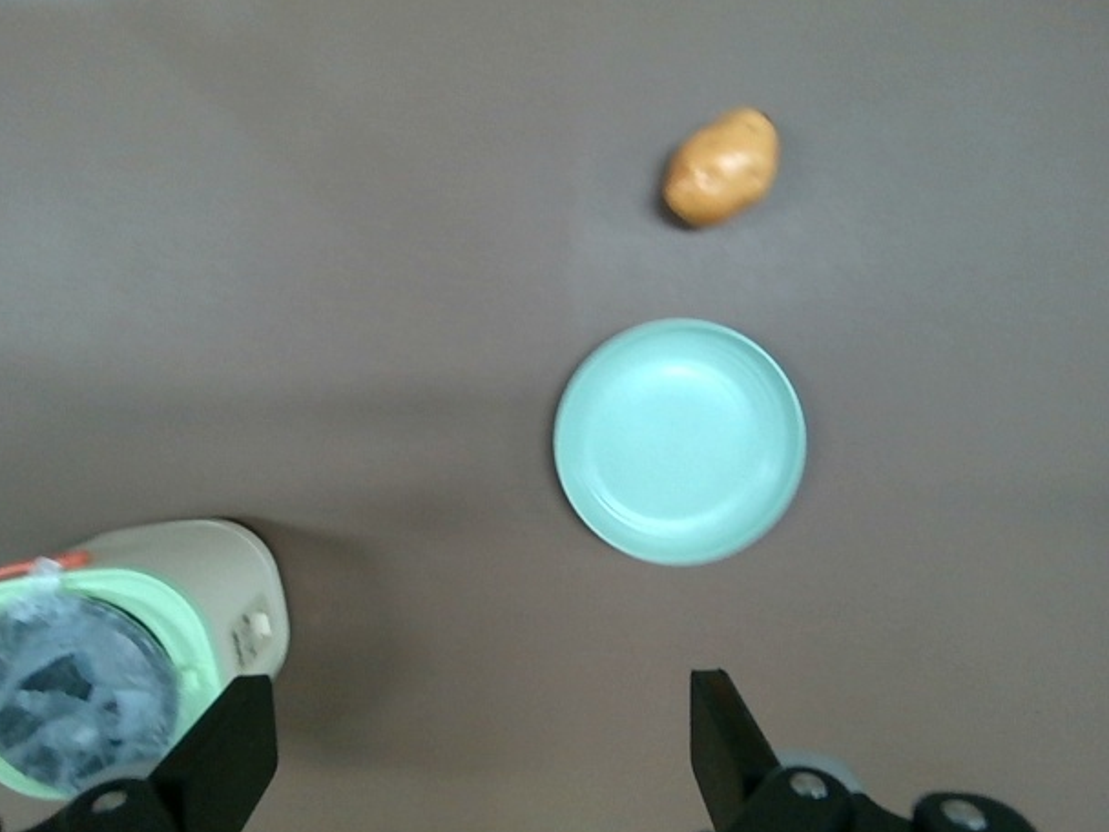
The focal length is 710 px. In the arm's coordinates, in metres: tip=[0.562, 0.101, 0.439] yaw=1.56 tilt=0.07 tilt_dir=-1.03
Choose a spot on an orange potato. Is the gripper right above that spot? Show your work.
Orange potato: pixel (721, 168)
Spot straight below the gripper: (556, 399)
Gap right in the image ≈ 0.121 m
Gap up in the image ≈ 0.172 m
Image right, in the arm's axes = (cos(yaw), sin(yaw)) = (cos(1.56), sin(1.56)) = (0.011, 1.000)
Image up, in the arm's axes = (-sin(yaw), cos(yaw)) = (-1.000, 0.011)
Move = gap right * image right + gap up * image up = 0.121 * (0.011, 1.000) + 0.172 * (-1.000, 0.011) = (-0.171, 0.123) m
New position = tip + move = (0.562, 0.101) + (-0.171, 0.123) = (0.391, 0.224) m
Length of the move = sqrt((-0.171)^2 + 0.123^2) = 0.211 m
Lined up (within 0.02 m)? 0.211 >= 0.02, so no
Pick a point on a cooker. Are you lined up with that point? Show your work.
Cooker: pixel (115, 652)
Spot straight below the gripper: (556, 399)
Gap right in the image ≈ -0.278 m
Gap up in the image ≈ -0.136 m
Image right, in the arm's axes = (cos(yaw), sin(yaw)) = (cos(1.56), sin(1.56)) = (0.011, 1.000)
Image up, in the arm's axes = (-sin(yaw), cos(yaw)) = (-1.000, 0.011)
Move = gap right * image right + gap up * image up = -0.278 * (0.011, 1.000) + (-0.136) * (-1.000, 0.011) = (0.133, -0.279) m
New position = tip + move = (0.562, 0.101) + (0.133, -0.279) = (0.695, -0.178) m
Length of the move = sqrt(0.133^2 + (-0.279)^2) = 0.309 m
Lined up (within 0.02 m)? 0.309 >= 0.02, so no
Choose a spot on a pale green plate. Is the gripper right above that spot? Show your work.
Pale green plate: pixel (679, 442)
Spot straight below the gripper: (556, 399)
Gap right in the image ≈ 0.100 m
Gap up in the image ≈ -0.036 m
Image right, in the arm's axes = (cos(yaw), sin(yaw)) = (cos(1.56), sin(1.56)) = (0.011, 1.000)
Image up, in the arm's axes = (-sin(yaw), cos(yaw)) = (-1.000, 0.011)
Move = gap right * image right + gap up * image up = 0.100 * (0.011, 1.000) + (-0.036) * (-1.000, 0.011) = (0.037, 0.100) m
New position = tip + move = (0.562, 0.101) + (0.037, 0.100) = (0.599, 0.201) m
Length of the move = sqrt(0.037^2 + 0.100^2) = 0.107 m
Lined up (within 0.02 m)? 0.107 >= 0.02, so no
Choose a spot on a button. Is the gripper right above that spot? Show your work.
Button: pixel (256, 624)
Spot straight below the gripper: (556, 399)
Gap right in the image ≈ -0.232 m
Gap up in the image ≈ -0.162 m
Image right, in the arm's axes = (cos(yaw), sin(yaw)) = (cos(1.56), sin(1.56)) = (0.011, 1.000)
Image up, in the arm's axes = (-sin(yaw), cos(yaw)) = (-1.000, 0.011)
Move = gap right * image right + gap up * image up = -0.232 * (0.011, 1.000) + (-0.162) * (-1.000, 0.011) = (0.159, -0.234) m
New position = tip + move = (0.562, 0.101) + (0.159, -0.234) = (0.721, -0.133) m
Length of the move = sqrt(0.159^2 + (-0.234)^2) = 0.283 m
Lined up (within 0.02 m)? 0.283 >= 0.02, so no
